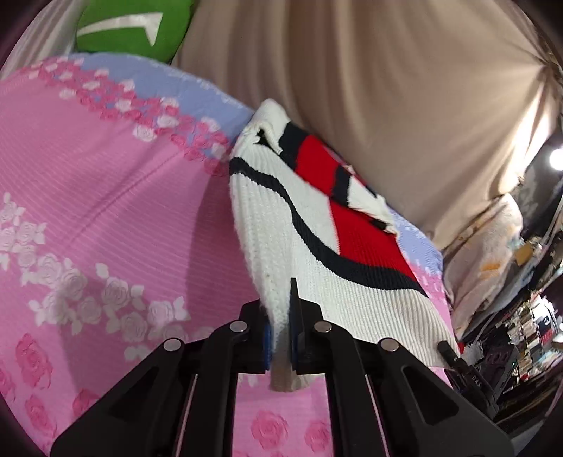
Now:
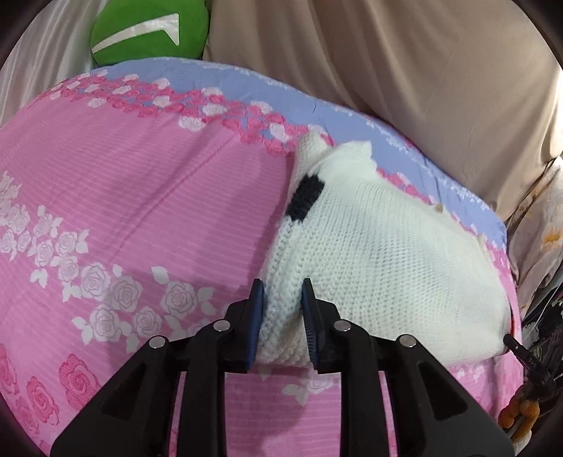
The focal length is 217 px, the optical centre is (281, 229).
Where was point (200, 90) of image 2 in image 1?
[159, 99]
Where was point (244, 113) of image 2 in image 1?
[192, 129]
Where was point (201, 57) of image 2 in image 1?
[170, 62]
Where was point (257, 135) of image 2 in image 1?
[199, 153]
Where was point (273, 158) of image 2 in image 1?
[209, 177]
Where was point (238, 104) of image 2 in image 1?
[189, 119]
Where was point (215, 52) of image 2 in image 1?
[184, 59]
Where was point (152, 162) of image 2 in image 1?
[105, 168]
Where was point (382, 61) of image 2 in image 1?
[337, 92]
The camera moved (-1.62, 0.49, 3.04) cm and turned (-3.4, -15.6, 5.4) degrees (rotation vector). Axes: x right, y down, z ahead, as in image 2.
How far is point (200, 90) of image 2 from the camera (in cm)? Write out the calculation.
Same point in image 1: (159, 99)
Lens distortion: too large to triangulate
Depth ≈ 28.4 cm
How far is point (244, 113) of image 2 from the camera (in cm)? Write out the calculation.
Same point in image 1: (192, 129)
Lens distortion: too large to triangulate
Depth ≈ 27.5 cm
